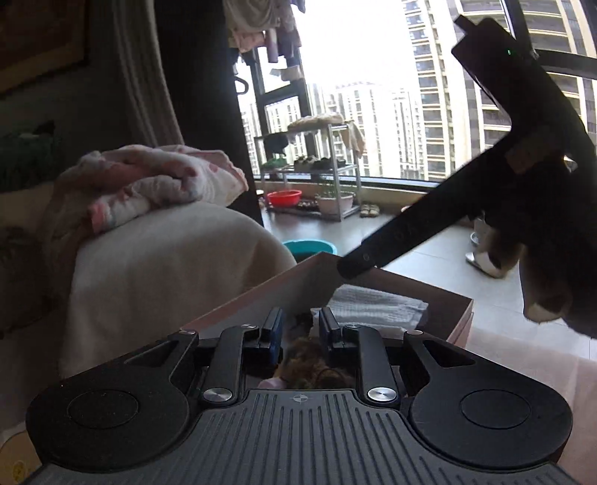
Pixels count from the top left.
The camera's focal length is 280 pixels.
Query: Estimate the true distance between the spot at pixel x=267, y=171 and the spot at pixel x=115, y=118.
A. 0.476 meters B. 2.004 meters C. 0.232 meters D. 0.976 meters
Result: B.
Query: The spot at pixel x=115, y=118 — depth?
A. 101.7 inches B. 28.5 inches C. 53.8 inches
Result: B.
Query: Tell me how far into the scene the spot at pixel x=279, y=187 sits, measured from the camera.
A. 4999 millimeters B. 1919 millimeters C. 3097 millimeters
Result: C.
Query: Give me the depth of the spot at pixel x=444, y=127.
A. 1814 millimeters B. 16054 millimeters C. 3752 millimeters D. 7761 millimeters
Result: A.
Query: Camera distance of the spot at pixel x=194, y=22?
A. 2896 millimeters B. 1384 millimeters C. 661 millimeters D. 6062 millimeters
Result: C.
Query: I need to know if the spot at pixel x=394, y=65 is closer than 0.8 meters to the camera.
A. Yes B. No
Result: B.
